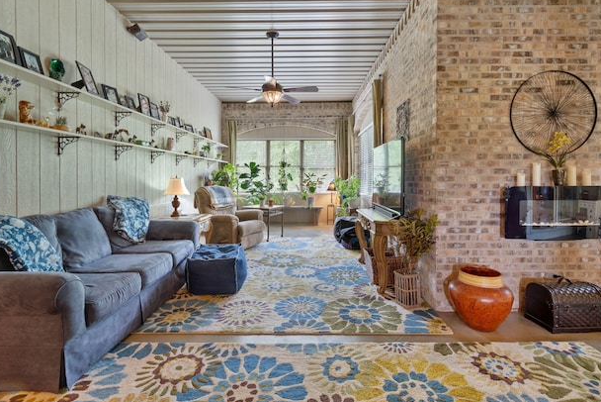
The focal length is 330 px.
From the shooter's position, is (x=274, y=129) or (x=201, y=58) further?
(x=274, y=129)

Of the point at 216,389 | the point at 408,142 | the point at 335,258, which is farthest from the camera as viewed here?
the point at 335,258

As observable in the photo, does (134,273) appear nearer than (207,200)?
Yes

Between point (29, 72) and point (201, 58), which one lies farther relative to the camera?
point (201, 58)

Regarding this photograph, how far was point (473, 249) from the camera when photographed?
2918mm

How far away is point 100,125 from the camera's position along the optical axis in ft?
11.7

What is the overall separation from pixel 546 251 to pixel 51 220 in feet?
13.9

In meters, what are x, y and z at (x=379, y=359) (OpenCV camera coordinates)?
(0.51, 1.04, 2.13)

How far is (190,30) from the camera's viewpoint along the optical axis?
440cm

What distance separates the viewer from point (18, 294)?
5.79 feet

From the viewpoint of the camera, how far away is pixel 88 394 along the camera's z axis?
1794 millimetres

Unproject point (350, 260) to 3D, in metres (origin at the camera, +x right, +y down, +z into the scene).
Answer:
(0.71, 0.84, 4.61)

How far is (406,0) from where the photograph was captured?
11.9ft

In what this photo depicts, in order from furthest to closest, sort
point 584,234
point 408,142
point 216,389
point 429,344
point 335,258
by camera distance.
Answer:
point 335,258 > point 408,142 > point 584,234 > point 429,344 > point 216,389

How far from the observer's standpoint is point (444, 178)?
9.56 feet

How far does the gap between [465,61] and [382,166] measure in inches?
69.0

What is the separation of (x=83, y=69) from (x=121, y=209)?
142 cm

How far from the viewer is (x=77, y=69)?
127 inches

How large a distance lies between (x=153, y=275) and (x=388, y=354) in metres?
1.94

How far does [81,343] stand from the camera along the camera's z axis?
1.93 m

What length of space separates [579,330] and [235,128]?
24.4 ft

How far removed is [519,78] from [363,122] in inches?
186

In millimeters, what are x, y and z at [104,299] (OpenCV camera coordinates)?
(-1221, 612, 2046)
